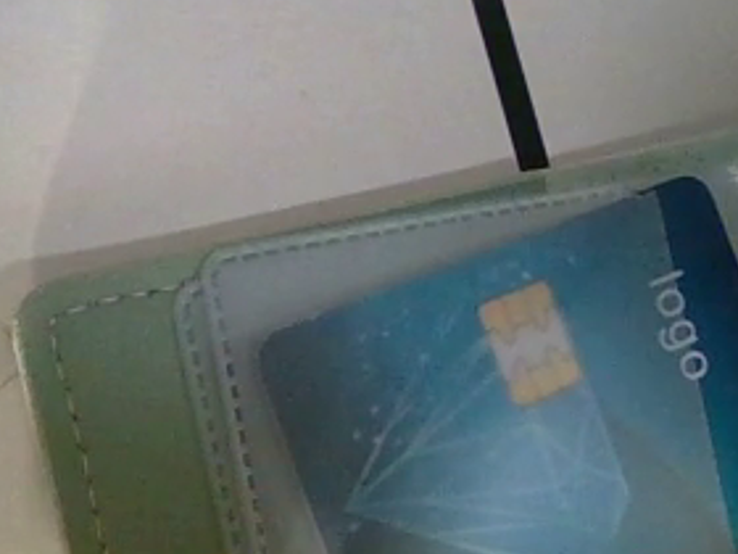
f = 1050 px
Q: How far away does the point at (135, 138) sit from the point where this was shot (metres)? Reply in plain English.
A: The point at (135, 138) is at a depth of 0.100 m.
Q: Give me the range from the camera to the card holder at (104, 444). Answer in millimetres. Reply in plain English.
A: The distance between the lens and the card holder at (104, 444) is 94 mm.
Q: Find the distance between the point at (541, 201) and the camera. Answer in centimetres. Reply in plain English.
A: Measured from the camera, the point at (541, 201) is 11.2 cm away.
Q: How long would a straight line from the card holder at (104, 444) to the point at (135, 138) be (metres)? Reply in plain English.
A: The point at (135, 138) lies at a distance from the card holder at (104, 444) of about 0.029 m.
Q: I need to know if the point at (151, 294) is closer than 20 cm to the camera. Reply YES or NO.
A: YES
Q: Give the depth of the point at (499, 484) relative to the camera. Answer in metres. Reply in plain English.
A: From the viewpoint of this photo, the point at (499, 484) is 0.103 m away.
